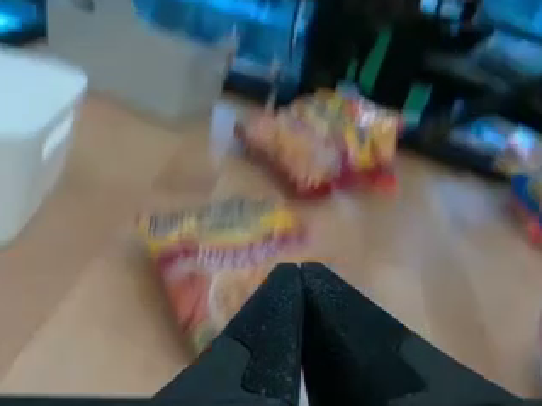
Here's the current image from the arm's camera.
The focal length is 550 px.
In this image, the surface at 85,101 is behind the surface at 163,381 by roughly 0.288m.
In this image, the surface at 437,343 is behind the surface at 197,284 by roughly 0.074m.
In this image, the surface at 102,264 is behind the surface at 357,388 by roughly 0.288m.
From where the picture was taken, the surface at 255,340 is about 0.072m away.
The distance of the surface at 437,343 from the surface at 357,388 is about 0.356m.
